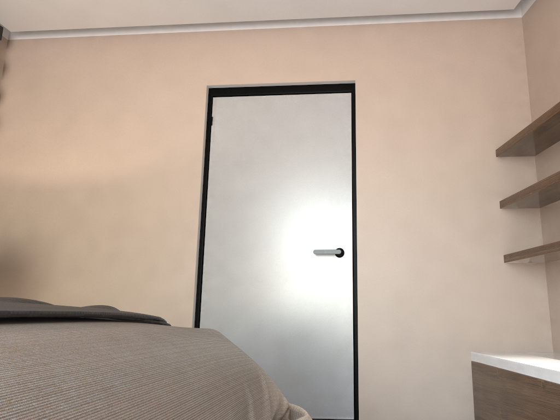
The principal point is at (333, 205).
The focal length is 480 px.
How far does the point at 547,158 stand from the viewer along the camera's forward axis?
9.25ft

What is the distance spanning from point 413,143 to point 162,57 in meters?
1.82

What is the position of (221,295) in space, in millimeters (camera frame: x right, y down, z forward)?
(-689, 559, 2978)

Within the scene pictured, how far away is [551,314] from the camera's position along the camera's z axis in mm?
2737

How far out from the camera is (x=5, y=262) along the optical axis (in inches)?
121

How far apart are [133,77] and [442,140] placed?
2.13 m

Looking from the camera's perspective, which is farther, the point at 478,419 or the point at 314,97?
the point at 314,97

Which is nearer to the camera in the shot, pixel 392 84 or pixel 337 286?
pixel 337 286

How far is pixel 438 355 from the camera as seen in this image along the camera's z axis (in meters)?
2.76

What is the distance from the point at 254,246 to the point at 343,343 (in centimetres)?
81

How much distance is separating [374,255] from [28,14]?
273 cm

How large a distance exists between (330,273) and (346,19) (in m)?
1.71

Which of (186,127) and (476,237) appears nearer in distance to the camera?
(476,237)

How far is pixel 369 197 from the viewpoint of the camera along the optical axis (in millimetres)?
2985

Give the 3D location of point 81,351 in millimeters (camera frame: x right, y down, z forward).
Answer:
(-319, 186, 611)

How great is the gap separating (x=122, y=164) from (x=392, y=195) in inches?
69.8

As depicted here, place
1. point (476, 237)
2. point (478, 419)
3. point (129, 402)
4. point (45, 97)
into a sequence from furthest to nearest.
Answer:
point (45, 97) > point (476, 237) > point (478, 419) > point (129, 402)

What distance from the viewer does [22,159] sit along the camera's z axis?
10.6 feet

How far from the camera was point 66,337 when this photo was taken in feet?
2.13

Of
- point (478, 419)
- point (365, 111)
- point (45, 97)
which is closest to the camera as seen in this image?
point (478, 419)

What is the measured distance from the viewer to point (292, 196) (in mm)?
3081

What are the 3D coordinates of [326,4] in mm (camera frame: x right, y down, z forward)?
(-37, -1266, 3036)

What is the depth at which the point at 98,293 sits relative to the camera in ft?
9.80
